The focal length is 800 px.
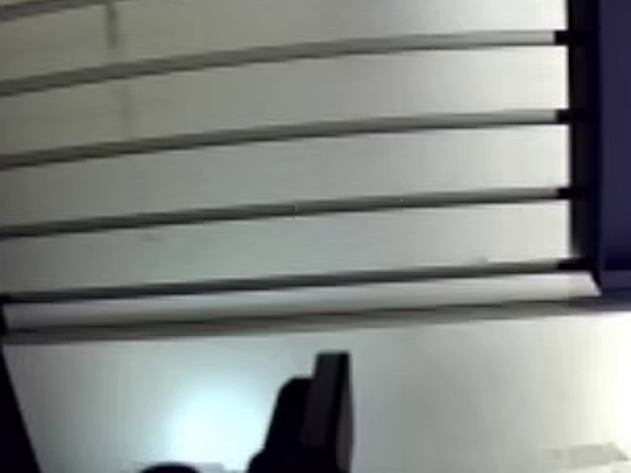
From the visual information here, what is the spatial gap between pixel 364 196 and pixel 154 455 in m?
0.25

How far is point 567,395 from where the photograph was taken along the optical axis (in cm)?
52.5

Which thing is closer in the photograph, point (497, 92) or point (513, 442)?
point (497, 92)

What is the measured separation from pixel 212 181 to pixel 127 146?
6.2cm

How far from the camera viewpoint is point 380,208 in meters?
0.51

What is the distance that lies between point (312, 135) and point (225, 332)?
0.14 meters

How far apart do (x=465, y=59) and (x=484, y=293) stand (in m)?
0.15

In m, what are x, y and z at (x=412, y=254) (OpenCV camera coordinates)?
(0.062, 0.011, 0.513)

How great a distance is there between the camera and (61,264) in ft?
1.77

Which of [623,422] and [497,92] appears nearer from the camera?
[497,92]

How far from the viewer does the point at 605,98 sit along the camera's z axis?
0.44 metres

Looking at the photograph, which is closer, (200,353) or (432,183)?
(432,183)

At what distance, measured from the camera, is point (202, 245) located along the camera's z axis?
0.53 meters

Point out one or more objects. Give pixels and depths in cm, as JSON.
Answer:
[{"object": "dark tray", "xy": [621, 84], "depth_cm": 45.7}, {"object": "desk", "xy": [260, 189], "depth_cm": 50.9}]

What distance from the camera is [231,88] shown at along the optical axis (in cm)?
48.9

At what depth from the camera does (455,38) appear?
47.1 centimetres

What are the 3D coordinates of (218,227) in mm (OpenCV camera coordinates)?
(-63, -6, 520)

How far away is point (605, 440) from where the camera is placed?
536 mm
